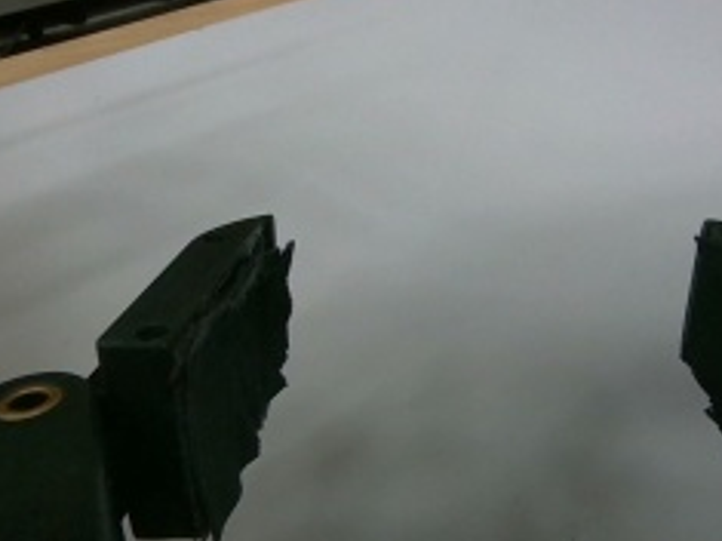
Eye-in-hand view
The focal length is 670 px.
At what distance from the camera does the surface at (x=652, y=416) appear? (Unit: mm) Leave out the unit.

199

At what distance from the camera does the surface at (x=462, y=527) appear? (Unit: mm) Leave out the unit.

179

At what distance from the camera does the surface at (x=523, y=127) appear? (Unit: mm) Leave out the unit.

330

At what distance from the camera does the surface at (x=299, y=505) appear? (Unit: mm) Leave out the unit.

189

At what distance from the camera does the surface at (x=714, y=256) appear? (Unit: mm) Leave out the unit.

90

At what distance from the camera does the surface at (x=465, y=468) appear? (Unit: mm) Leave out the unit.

193

